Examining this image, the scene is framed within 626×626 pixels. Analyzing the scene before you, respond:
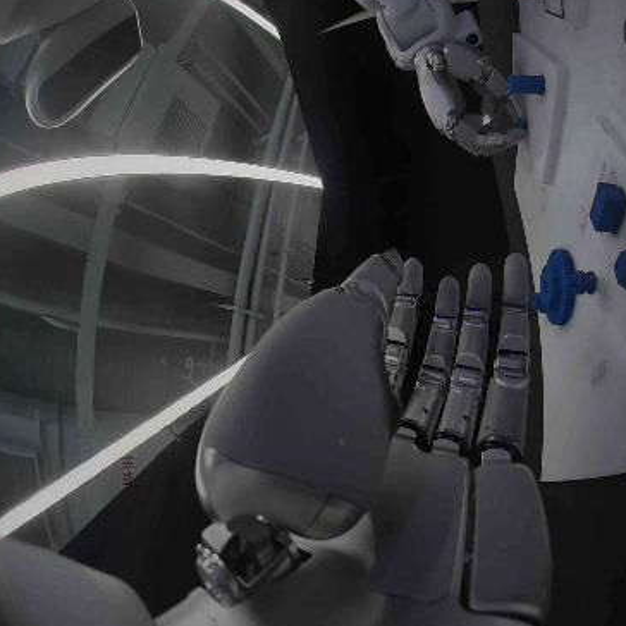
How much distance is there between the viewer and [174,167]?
1.29 m

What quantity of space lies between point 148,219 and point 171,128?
32.89 inches

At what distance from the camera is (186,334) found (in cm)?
218.4

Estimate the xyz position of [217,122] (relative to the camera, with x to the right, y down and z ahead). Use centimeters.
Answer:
(-113.8, -168.8, 220.1)

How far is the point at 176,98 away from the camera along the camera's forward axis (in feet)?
6.04

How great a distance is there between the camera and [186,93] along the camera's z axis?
1.90 meters

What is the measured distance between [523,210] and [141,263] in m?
2.32

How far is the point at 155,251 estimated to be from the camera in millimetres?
1772

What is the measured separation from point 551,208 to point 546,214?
0.02 metres

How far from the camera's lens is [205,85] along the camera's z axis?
2.01 meters

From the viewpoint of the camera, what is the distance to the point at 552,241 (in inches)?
6.01

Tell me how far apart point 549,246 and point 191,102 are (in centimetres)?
297.8

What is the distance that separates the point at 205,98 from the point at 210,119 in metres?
0.22

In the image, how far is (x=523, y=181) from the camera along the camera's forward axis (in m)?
0.23

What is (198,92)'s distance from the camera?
1.98m

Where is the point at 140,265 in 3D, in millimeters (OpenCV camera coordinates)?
(-1484, -296, 1694)

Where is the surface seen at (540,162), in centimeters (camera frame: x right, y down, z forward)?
(23.1, -12.4, 14.3)
